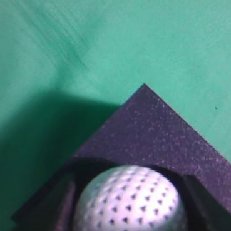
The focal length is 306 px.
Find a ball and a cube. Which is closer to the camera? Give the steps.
Ball: pixel (130, 222), depth ≈ 9.1 cm
Cube: pixel (179, 151), depth ≈ 12.8 cm
Depths: 9.1 < 12.8
Closer: ball
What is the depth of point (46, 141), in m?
0.223
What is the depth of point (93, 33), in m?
0.232
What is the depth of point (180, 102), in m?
0.225
